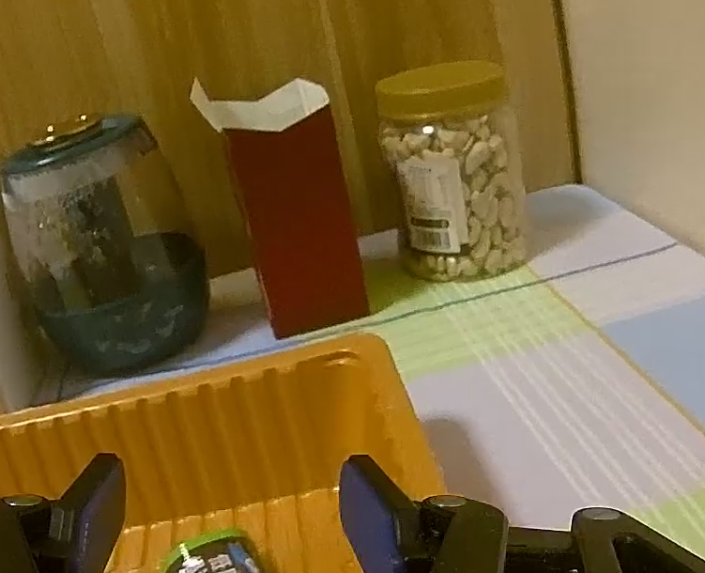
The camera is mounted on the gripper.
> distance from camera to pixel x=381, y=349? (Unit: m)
0.311 m
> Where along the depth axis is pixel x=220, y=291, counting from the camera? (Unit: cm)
55.2 cm
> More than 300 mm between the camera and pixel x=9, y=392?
Yes
